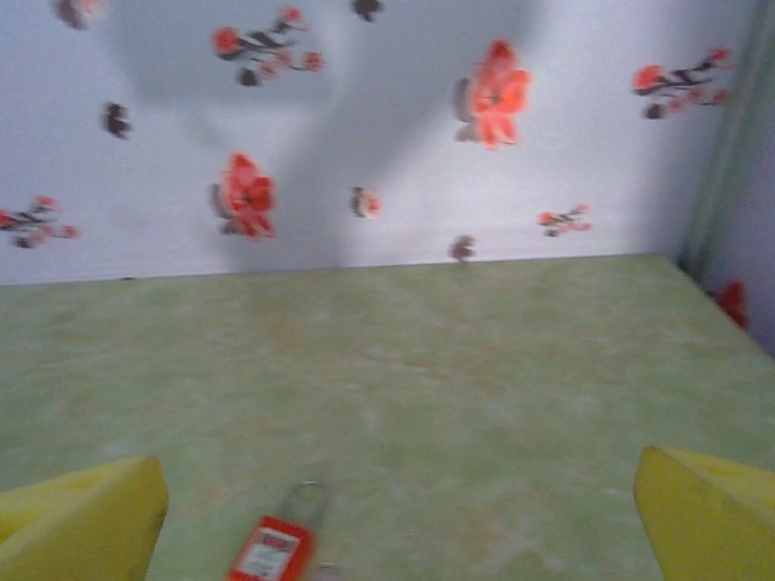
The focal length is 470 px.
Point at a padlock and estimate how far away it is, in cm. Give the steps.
Position in the image: (275, 553)
Opposite edges: (258, 523), (313, 554)
Size in pixels = sqrt((313 - 258)^2 + (554 - 523)^2) = 63 px
Physical size: about 4.3 cm
Distance from the camera = focal length * physical size / size in pixels = 470 * 4.3 / 63 = 32.1 cm
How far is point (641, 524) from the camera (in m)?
0.33
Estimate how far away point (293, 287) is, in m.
0.63
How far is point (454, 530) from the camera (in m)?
0.34
